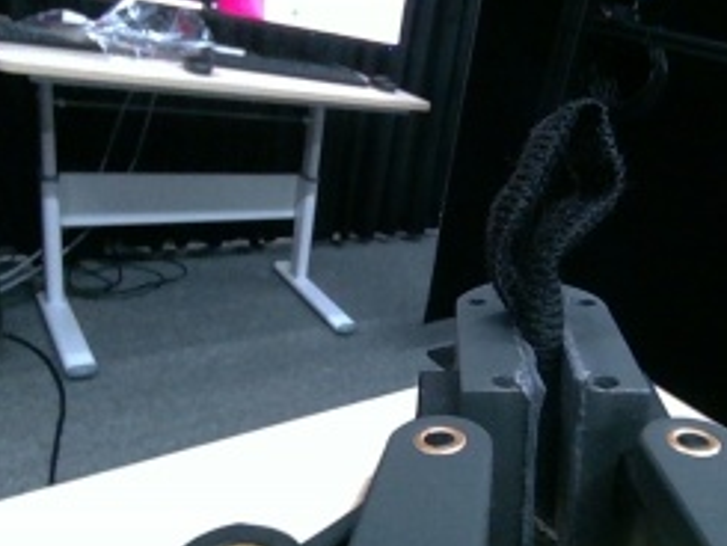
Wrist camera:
i need the depth for the spot at pixel (390,179)
Give it in m.
=> 2.94 meters
If I drew a straight line from the spot at pixel (149,485) to the spot at pixel (345,452), how long would it be in m?
=> 0.14 meters
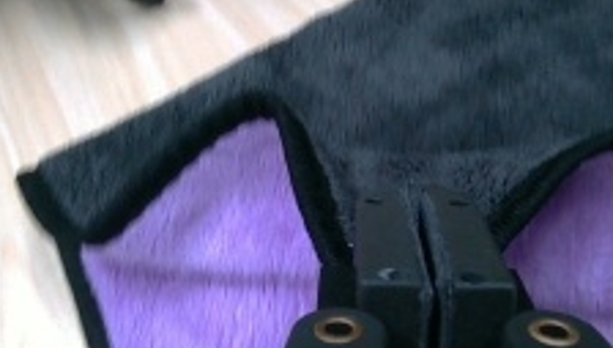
i need the depth for the spot at pixel (25,26)
Give it in m.
=> 0.31 meters
If I drew a straight line from the spot at pixel (28,28) to the spot at pixel (285,201), how long would it be in m?
=> 0.19 meters
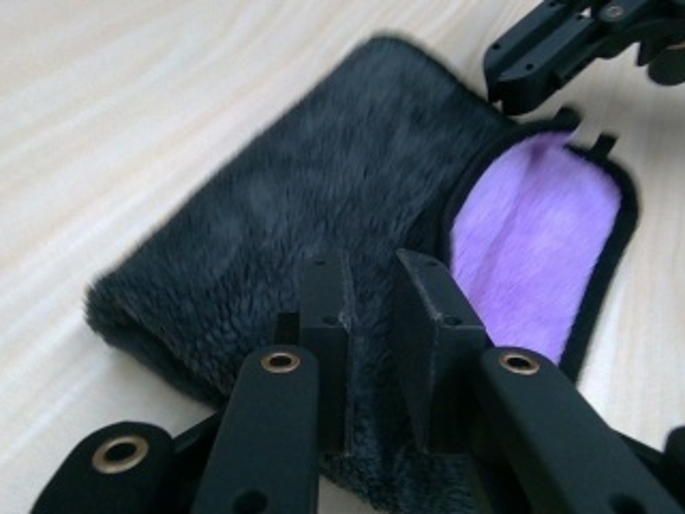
i need the depth for the spot at pixel (35,433)
Give it in m.
=> 0.13 meters
If I drew a straight line from the spot at pixel (35,433) to the spot at pixel (110,234), how long would it be in m?
=> 0.08 meters
